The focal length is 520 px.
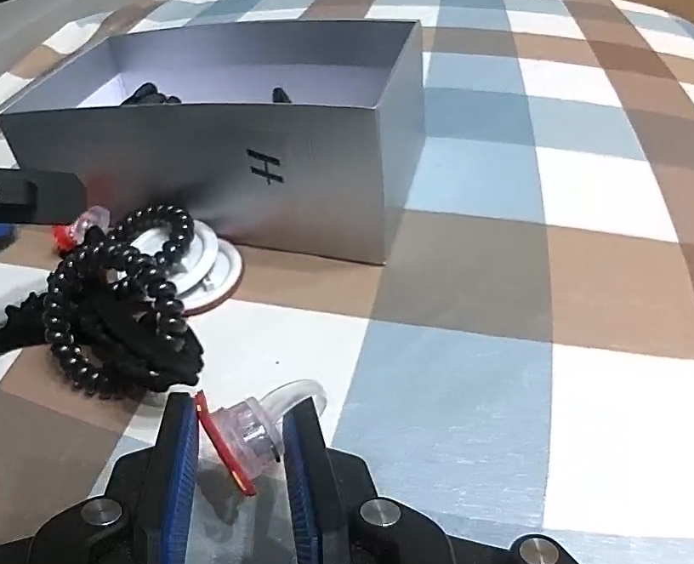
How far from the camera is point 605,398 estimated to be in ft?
0.483

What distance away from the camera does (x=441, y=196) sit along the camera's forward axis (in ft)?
0.729

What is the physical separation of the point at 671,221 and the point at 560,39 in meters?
0.226

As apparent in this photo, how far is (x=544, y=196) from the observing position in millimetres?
219

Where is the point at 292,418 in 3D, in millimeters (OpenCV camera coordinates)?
(-11, 29, 109)

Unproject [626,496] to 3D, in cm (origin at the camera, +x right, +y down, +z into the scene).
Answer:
(8.1, 5.9, 12.4)

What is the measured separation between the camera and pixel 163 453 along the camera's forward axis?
8.9 cm

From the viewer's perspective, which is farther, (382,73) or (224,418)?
(382,73)

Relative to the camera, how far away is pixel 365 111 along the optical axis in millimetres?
152

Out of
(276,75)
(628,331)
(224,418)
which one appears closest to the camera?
(224,418)

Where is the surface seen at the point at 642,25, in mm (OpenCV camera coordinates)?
(292, -233, 396)

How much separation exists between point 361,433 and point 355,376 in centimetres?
2.0

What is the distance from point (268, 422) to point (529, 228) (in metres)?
0.136

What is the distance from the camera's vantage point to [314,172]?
172 millimetres

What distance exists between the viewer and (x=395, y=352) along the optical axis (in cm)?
16.6

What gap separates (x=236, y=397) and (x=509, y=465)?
0.084 m

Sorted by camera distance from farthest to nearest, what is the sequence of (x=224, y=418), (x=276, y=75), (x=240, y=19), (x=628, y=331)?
(x=240, y=19) → (x=276, y=75) → (x=628, y=331) → (x=224, y=418)

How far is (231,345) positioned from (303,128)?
2.97 inches

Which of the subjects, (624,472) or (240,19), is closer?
(624,472)

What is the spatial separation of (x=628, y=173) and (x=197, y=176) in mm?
201

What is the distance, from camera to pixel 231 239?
0.687ft

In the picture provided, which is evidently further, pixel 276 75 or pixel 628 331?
pixel 276 75

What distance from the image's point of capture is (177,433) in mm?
96
